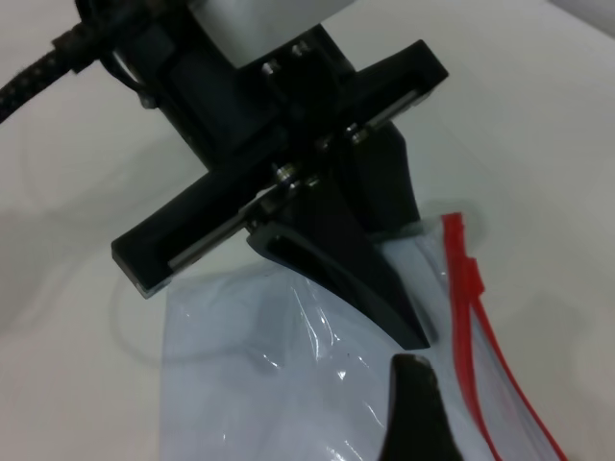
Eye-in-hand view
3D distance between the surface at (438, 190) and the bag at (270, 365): 15 cm
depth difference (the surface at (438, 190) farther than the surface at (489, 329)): 6 cm
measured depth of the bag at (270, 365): 33 cm
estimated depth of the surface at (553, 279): 31 cm
